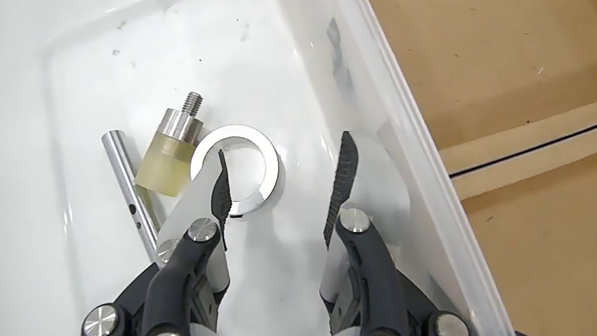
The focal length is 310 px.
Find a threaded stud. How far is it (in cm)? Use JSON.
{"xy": [169, 147], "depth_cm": 16.7}
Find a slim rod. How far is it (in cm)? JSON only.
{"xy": [122, 173], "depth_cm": 18.3}
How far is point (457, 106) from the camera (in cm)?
17.1
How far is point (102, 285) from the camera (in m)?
0.182
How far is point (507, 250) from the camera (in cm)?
15.3
